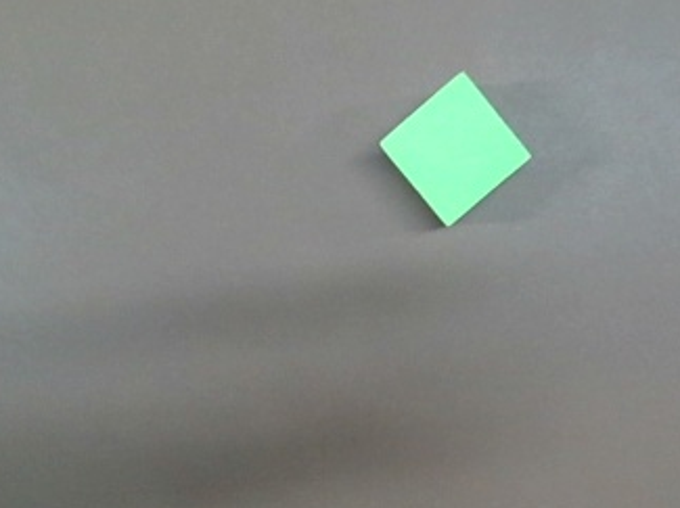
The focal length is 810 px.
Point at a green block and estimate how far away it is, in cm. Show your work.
Pixel: (457, 149)
Opposite edges: (421, 107), (490, 191)
Size in pixels = √((490 - 421)² + (191 - 107)²) = 109 px
Physical size ≈ 5.9 cm
Depth = focal length · physical size / size in pixels = 810 · 5.9 / 109 = 43.8 cm
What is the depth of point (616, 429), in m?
0.526
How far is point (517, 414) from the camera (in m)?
0.526
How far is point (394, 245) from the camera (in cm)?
51.0
